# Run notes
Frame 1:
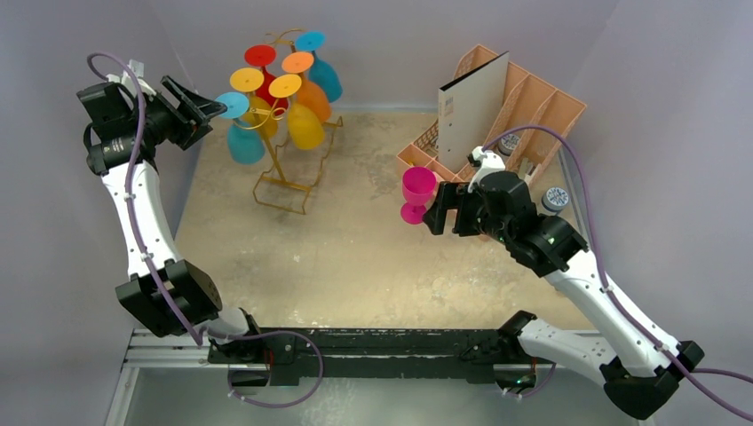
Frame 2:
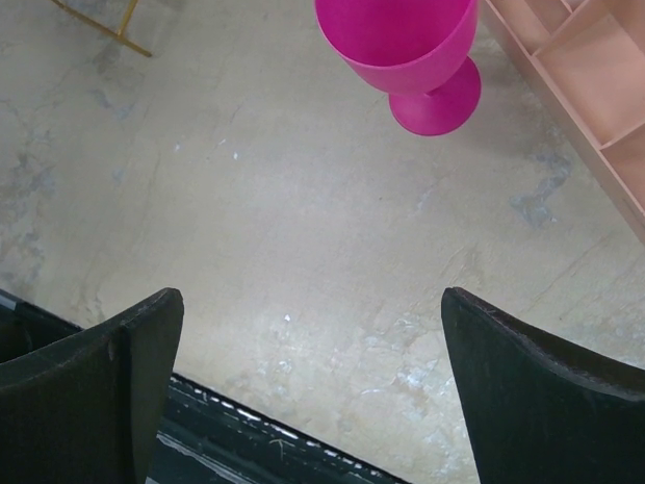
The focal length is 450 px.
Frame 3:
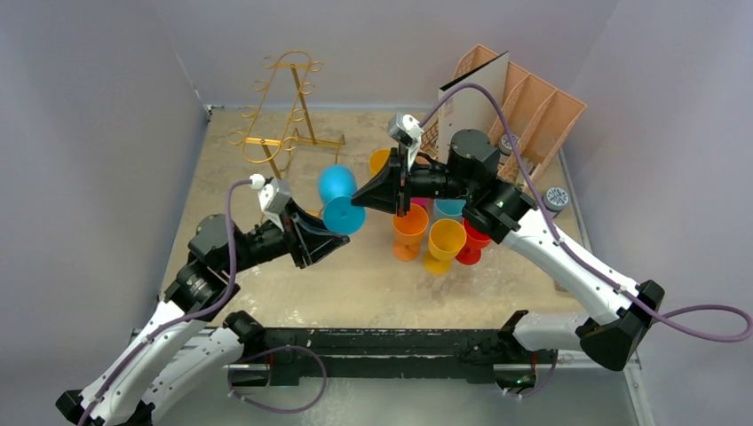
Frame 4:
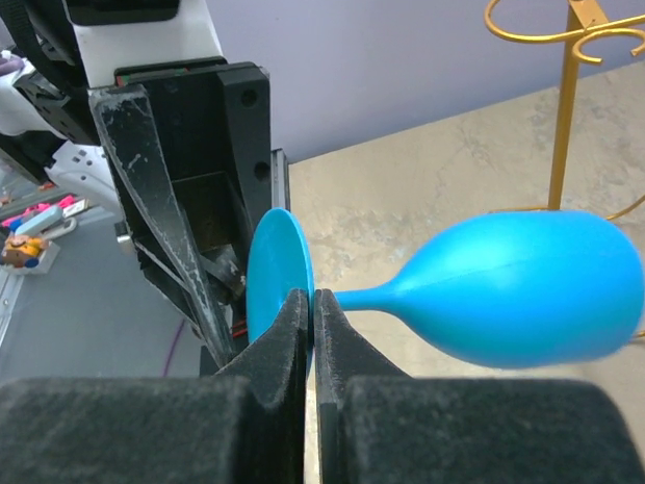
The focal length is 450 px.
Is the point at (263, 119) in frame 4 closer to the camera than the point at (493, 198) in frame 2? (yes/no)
Yes
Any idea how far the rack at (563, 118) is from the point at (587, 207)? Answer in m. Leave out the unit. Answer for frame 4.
0.272
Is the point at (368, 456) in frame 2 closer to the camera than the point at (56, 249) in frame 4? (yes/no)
Yes
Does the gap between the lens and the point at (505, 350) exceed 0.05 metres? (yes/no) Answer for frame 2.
Yes
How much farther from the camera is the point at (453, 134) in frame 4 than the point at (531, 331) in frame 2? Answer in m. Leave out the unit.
0.593
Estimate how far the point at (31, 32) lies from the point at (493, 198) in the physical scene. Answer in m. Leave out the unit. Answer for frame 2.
0.573
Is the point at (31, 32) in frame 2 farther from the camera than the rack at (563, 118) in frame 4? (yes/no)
Yes
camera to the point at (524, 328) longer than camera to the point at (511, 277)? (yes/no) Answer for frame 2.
No
